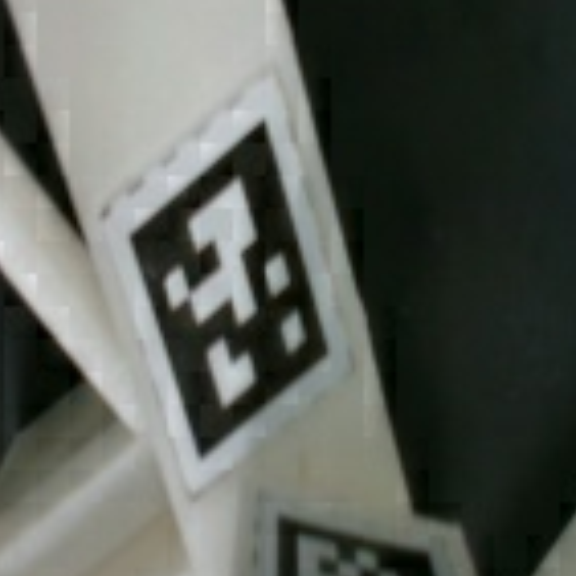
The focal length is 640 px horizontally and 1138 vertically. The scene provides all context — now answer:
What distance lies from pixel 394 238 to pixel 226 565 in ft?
0.348

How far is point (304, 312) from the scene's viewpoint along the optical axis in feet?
0.282

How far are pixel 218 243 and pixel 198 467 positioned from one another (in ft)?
0.060

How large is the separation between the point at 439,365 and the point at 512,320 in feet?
0.074

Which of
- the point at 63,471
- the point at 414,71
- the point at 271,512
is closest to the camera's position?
the point at 271,512

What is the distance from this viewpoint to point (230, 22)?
0.080 meters

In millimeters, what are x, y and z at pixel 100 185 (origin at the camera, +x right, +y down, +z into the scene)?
(-24, -7, 84)

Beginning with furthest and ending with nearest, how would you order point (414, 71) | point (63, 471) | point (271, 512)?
point (414, 71) → point (63, 471) → point (271, 512)

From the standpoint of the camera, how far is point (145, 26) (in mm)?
81

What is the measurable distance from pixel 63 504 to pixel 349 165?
0.341 feet

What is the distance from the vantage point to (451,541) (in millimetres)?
77

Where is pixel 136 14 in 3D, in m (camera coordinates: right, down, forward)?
(-0.019, -0.019, 0.081)

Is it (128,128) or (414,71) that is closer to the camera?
(128,128)

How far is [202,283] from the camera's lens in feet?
0.280

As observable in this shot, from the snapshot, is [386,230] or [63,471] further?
[386,230]

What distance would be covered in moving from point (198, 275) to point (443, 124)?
112 mm

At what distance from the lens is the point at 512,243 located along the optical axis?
0.185 metres

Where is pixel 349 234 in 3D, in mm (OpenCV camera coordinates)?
(18, -9, 185)

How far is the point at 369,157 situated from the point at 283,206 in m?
0.102

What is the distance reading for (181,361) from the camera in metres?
0.087

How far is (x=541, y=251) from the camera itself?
0.610 ft

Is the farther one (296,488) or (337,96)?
(337,96)

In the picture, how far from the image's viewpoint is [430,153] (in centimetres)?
18.1
